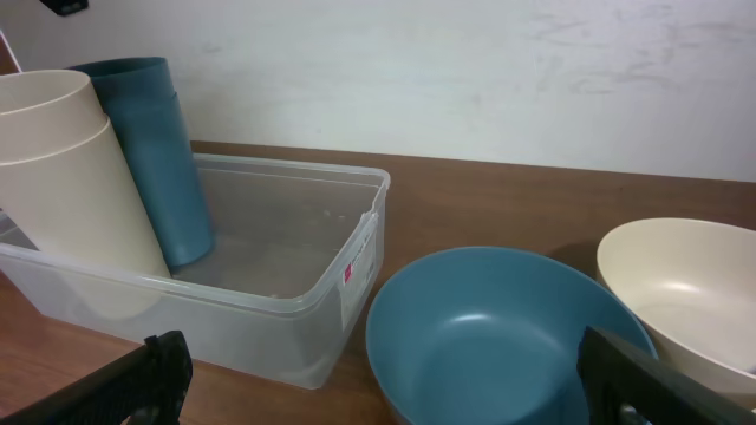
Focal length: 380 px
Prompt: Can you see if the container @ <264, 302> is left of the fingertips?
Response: Yep

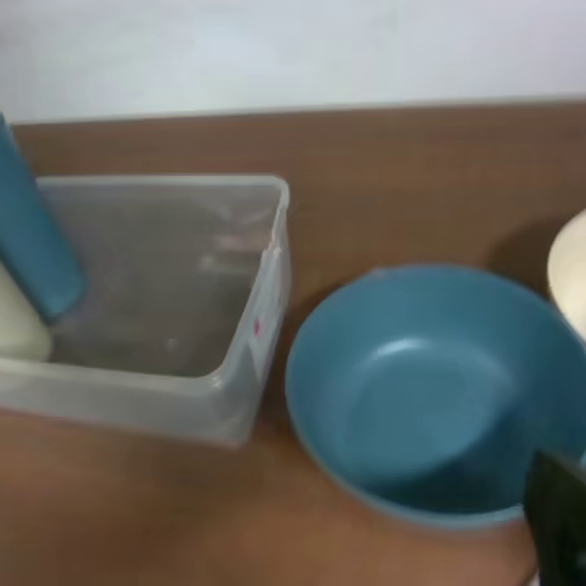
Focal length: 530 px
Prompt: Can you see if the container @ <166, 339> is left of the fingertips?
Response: Yep

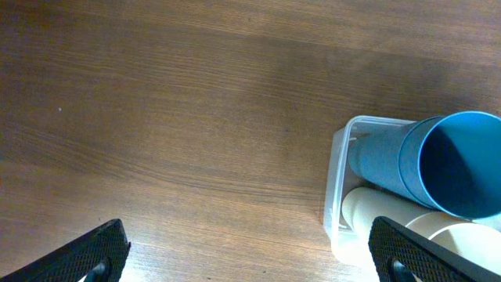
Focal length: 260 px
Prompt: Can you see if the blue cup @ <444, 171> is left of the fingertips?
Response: Nope

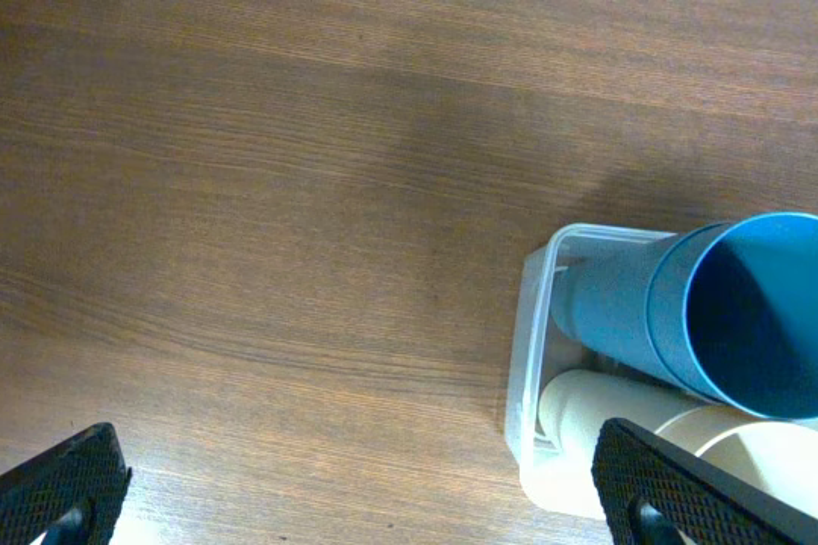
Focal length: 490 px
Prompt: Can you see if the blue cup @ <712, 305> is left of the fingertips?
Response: Nope

